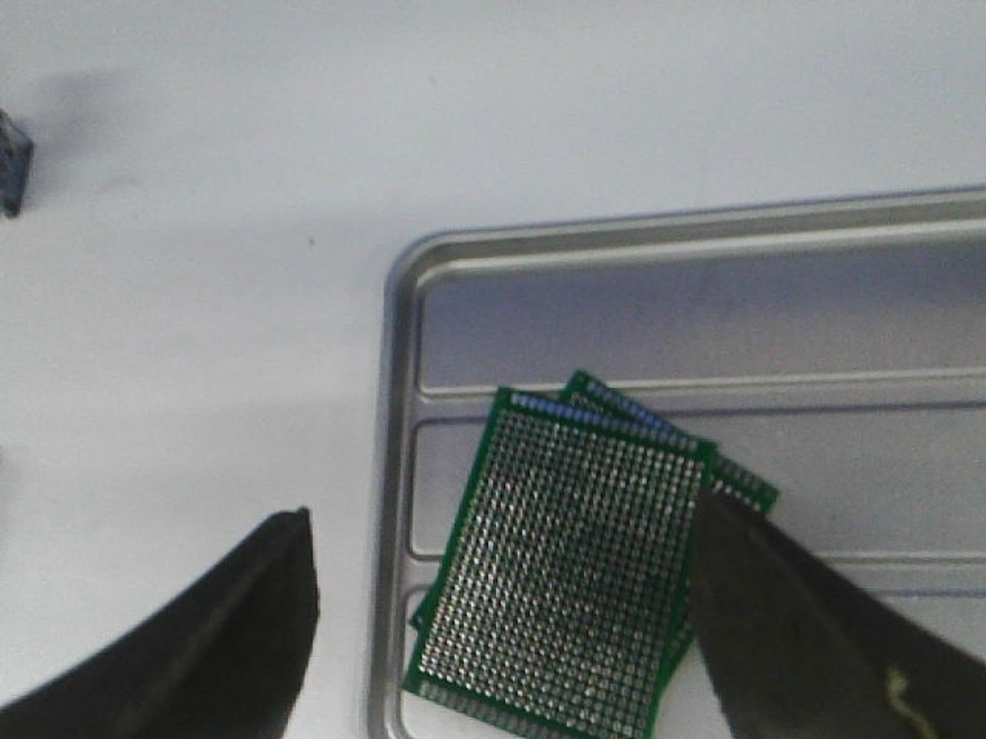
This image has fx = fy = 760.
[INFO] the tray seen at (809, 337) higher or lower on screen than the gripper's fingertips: higher
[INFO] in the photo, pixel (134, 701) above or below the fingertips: below
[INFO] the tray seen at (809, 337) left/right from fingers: right: 83 millimetres
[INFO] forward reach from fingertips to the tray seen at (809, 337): 96 millimetres
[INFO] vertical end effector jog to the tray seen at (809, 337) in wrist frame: up: 2 millimetres
